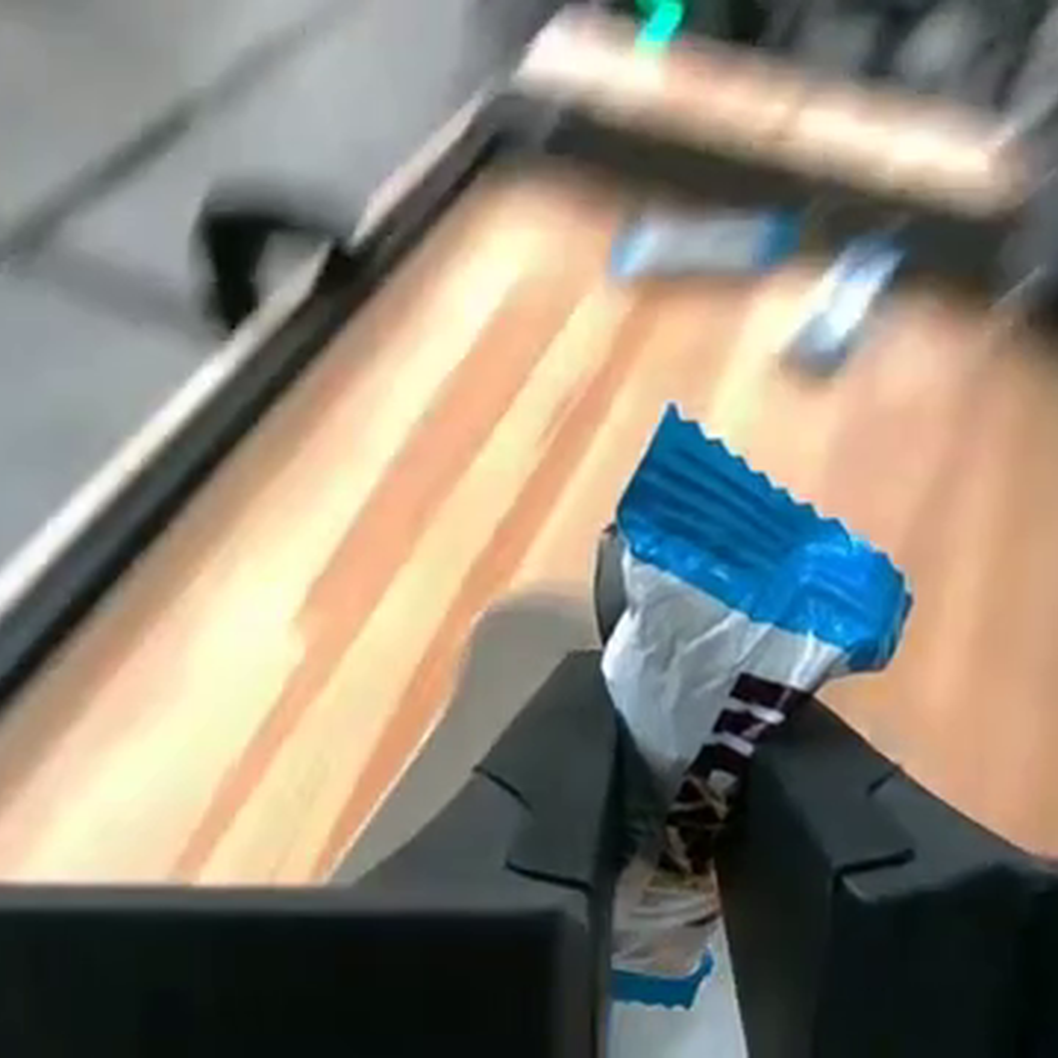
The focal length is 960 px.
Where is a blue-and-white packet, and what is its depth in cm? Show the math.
Position in the image: (677, 245)
Endpoints: (611, 249), (796, 241)
Size in the image = sqrt((796 - 611)^2 + (249 - 241)^2) = 185 px
Real size: about 10.6 cm
Depth = focal length * real size / size in the image = 960 * 10.6 / 185 = 55.0 cm
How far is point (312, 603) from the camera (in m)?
0.380
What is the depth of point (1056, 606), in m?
0.397
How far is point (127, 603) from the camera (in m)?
0.375
